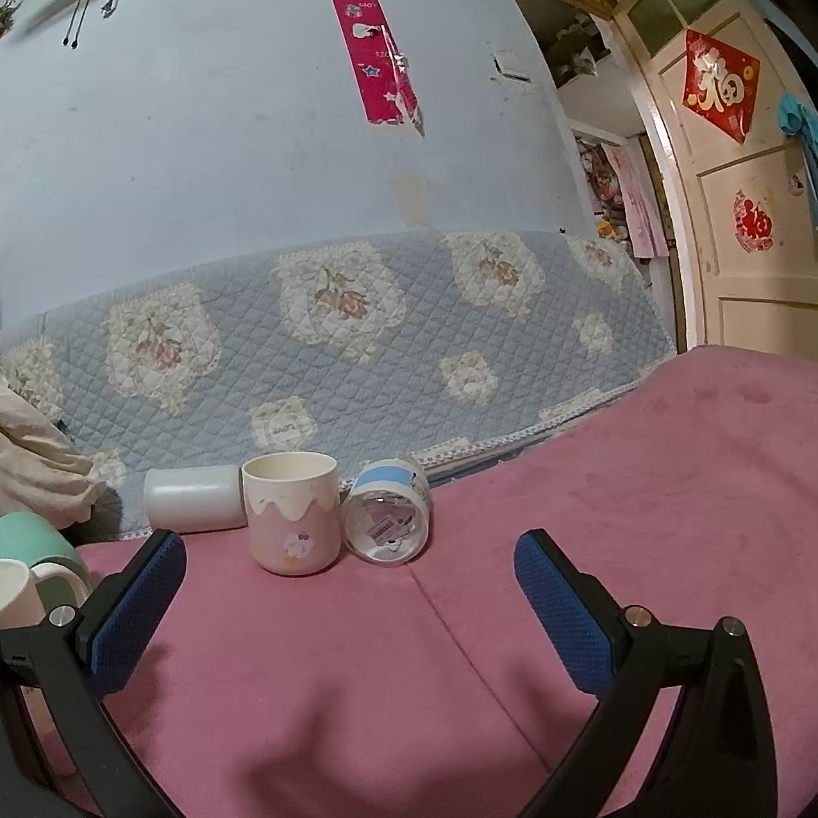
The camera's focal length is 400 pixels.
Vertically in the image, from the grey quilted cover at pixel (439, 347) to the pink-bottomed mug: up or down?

Down.

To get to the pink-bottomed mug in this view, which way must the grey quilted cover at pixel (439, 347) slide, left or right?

Left.

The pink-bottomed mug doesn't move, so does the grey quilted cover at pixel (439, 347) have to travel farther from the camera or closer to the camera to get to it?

Closer.

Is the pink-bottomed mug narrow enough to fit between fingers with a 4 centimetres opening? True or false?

False.

